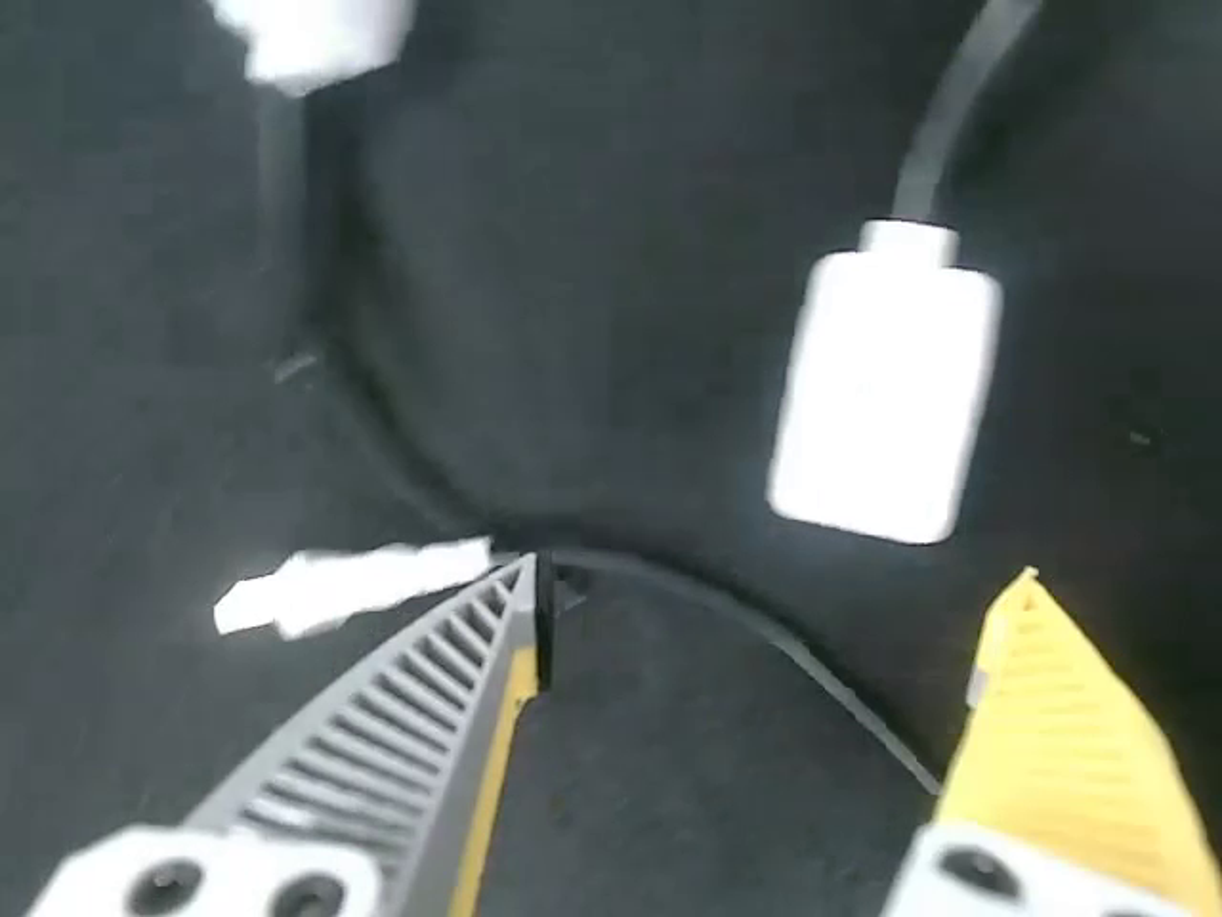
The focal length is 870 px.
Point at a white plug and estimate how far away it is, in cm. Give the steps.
Pixel: (898, 325)
Endpoints: (855, 530), (921, 224)
Size in pixels = sqrt((921 - 855)^2 + (530 - 224)^2) = 313 px
Actual size: about 5.6 cm
Distance = focal length * actual size / size in pixels = 870 * 5.6 / 313 = 15.6 cm
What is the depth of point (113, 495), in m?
0.195
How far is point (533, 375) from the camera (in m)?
0.181
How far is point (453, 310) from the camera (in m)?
0.182
